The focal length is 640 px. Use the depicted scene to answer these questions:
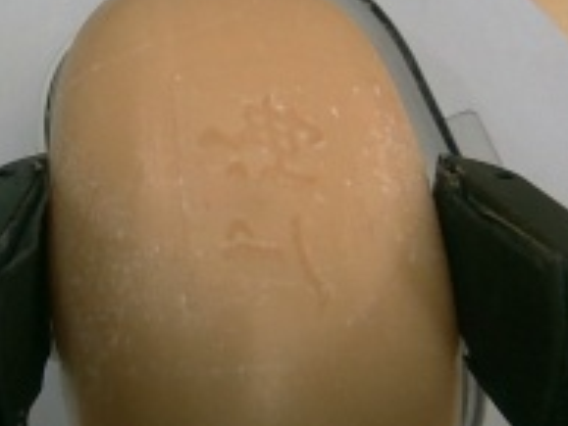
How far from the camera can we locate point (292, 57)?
0.09 metres

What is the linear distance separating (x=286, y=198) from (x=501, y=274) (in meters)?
0.03

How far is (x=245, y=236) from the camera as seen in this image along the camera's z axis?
0.08 metres

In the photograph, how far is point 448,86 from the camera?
209mm

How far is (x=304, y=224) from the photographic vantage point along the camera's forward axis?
0.257 ft

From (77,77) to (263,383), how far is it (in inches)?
1.91

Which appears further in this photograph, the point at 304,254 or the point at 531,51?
the point at 531,51

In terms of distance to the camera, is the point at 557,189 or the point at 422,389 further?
the point at 557,189

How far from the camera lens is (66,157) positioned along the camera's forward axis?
83 mm

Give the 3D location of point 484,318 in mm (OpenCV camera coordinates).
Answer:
(25, 13, 88)

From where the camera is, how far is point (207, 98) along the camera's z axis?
0.08 m

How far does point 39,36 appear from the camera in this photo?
0.18 m

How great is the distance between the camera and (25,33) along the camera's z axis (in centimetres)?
18.3

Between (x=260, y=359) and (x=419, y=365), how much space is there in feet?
0.07

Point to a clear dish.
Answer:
(407,80)

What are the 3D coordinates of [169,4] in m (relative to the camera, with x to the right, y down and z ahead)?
(-0.016, -0.030, 0.089)

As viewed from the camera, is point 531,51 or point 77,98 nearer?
point 77,98
